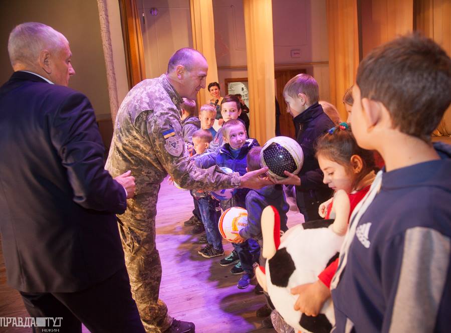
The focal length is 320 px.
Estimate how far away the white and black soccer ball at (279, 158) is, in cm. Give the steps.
Endpoints: (281, 136), (281, 179)
Real size: about 25.7 cm
Size in the image = 179 - 136 = 43 px
Distance from the camera = focal length * real size / size in the image = 320 * 25.7 / 43 = 191.3 cm
